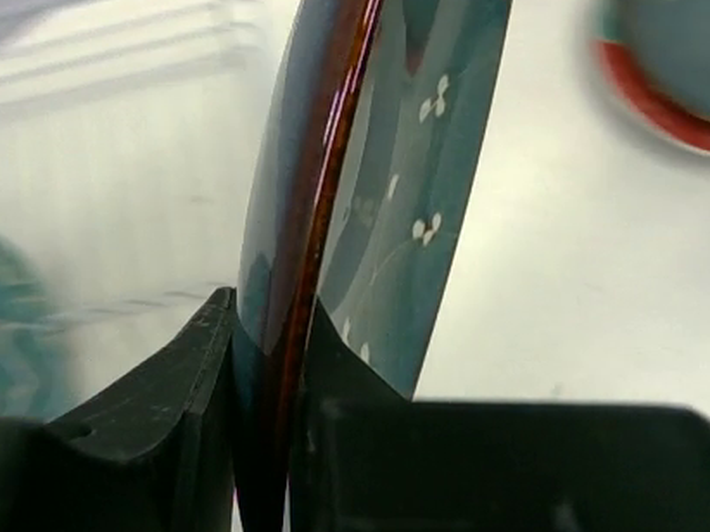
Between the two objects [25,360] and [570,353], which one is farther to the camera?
[570,353]

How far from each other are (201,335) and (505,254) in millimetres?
439

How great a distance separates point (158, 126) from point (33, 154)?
111mm

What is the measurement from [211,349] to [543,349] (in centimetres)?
44.0

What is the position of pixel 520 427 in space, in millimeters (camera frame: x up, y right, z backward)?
(-8, 8, -35)

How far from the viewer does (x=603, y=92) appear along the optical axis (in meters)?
0.556

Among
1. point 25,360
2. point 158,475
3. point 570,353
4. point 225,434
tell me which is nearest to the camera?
point 158,475

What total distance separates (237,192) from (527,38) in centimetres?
27.3

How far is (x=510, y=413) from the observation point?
0.118 feet

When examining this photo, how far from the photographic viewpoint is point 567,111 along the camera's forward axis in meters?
0.552

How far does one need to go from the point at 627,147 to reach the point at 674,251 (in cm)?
8.7

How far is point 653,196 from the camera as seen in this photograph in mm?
536

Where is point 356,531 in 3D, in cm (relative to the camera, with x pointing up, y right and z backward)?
(-1.2, 0.0, -3.2)

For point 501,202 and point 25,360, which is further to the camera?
point 501,202

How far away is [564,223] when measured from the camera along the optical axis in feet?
1.748

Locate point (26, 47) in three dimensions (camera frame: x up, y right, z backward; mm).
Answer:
(198, -297, -574)

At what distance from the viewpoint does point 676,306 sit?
1.701 feet

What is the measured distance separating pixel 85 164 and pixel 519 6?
1.281 ft

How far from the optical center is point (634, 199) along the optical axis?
1.760ft

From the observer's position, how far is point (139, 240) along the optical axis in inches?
21.01

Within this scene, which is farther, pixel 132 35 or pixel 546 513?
pixel 132 35

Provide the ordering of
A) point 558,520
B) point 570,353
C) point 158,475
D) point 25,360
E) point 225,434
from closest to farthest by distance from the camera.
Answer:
1. point 558,520
2. point 158,475
3. point 225,434
4. point 25,360
5. point 570,353

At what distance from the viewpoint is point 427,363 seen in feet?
1.680
